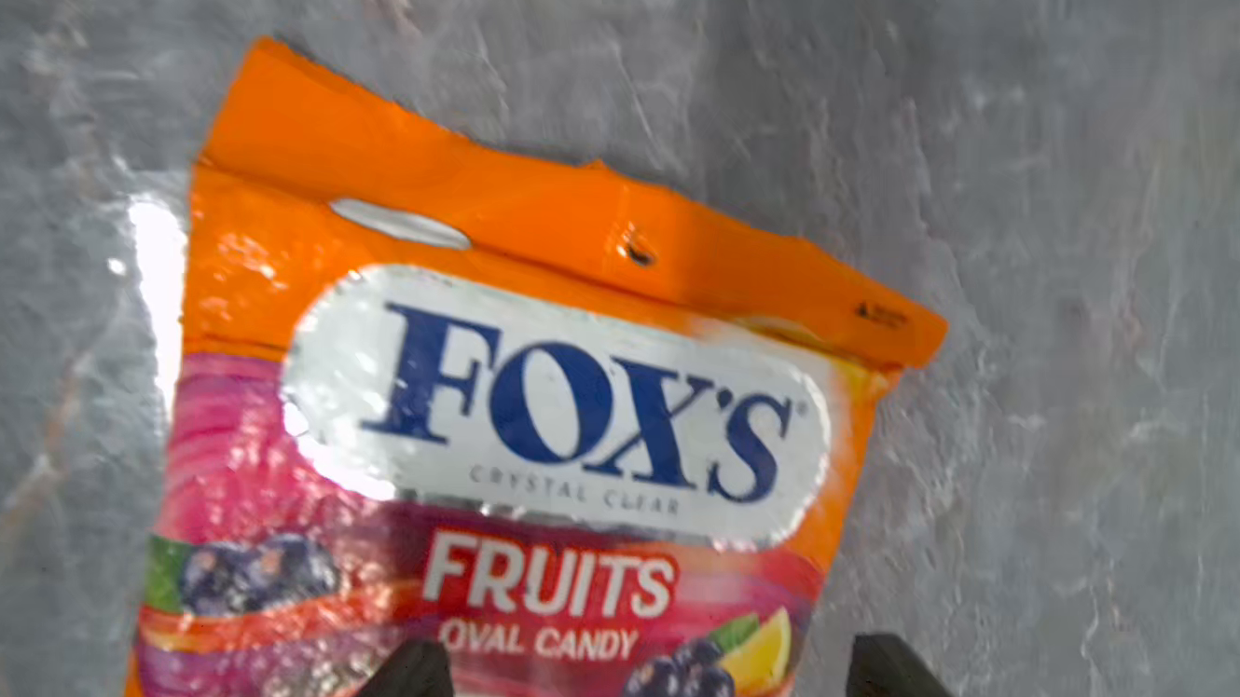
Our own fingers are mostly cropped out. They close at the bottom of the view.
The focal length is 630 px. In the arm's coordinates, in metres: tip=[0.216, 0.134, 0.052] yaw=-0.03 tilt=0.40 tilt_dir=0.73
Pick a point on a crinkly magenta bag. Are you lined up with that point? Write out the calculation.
Crinkly magenta bag: pixel (529, 392)
Spot straight below the gripper: (607, 592)
Offset right in the image ≈ -0.013 m
Offset up in the image ≈ 0.037 m
Image right, in the arm's axes = (cos(yaw), sin(yaw)) = (cos(-0.03), sin(-0.03)) = (1.000, -0.030)
Image up, in the arm's axes = (-sin(yaw), cos(yaw)) = (0.030, 1.000)
Move = offset right × image right + offset up × image up = -0.013 × (1.000, -0.030) + 0.037 × (0.030, 1.000) = (-0.012, 0.037) m
New position = tip + move = (0.216, 0.134) + (-0.012, 0.037) = (0.204, 0.171) m
Distance to move = √((-0.012)² + 0.037²) = 0.039 m
Lined up (within 0.02 m)? 0.039 ≥ 0.02, so no
